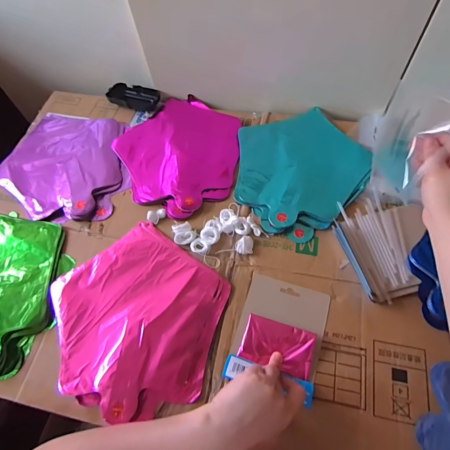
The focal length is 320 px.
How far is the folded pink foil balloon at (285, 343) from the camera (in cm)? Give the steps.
Opposite edges: (243, 336), (313, 358)
Real span ≈ 10.0 cm
Span in pixels = √((313 − 243)² + (358 − 336)²) = 73 px
Distance from the camera = focal length × real span / span in pixels = 320 × 10.0 / 73 = 43.8 cm
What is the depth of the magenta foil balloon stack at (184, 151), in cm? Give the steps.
Opposite edges: (112, 149), (239, 149)
Real span ≈ 23.5 cm
Span in pixels = 239 − 112 = 127 px
Distance from the camera = focal length × real span / span in pixels = 320 × 23.5 / 127 = 59.2 cm
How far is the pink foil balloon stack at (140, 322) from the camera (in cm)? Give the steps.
Opposite edges: (140, 222), (140, 420)
Real span ≈ 28.1 cm
Span in pixels = 420 − 222 = 198 px
Distance from the camera = focal length × real span / span in pixels = 320 × 28.1 / 198 = 45.4 cm
